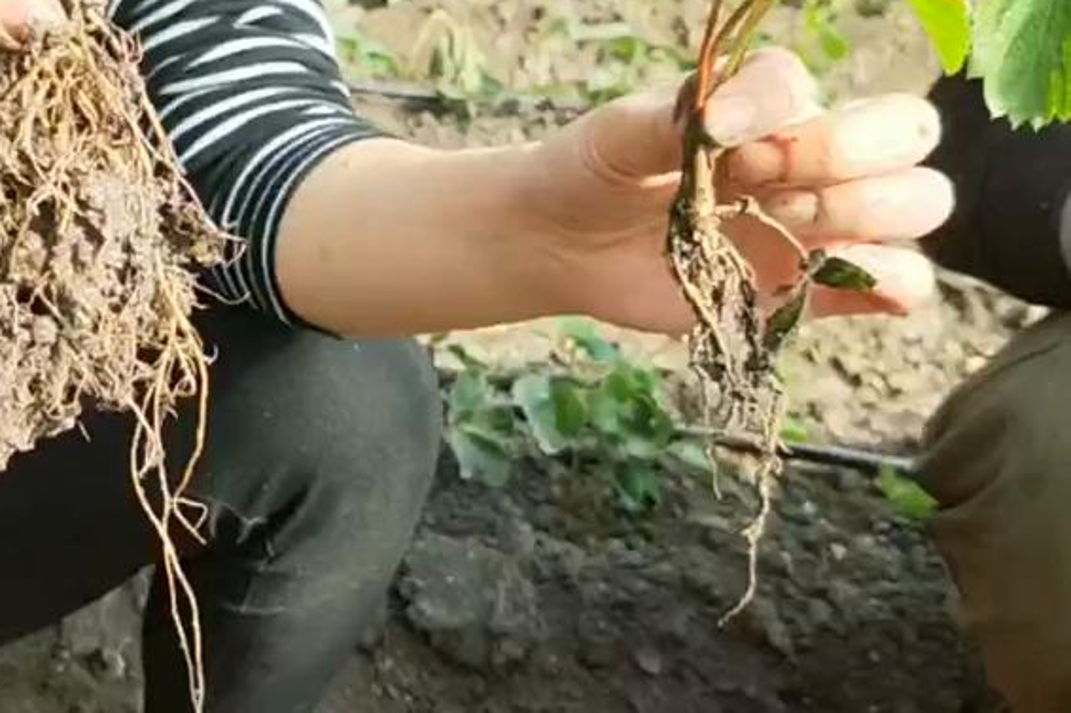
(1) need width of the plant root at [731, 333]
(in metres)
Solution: 0.029
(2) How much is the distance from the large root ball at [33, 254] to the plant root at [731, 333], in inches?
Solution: 6.8
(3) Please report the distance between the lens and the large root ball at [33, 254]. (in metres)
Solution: 0.710
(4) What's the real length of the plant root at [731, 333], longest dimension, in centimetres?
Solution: 11.7
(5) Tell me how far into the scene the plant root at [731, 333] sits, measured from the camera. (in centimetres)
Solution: 75.2
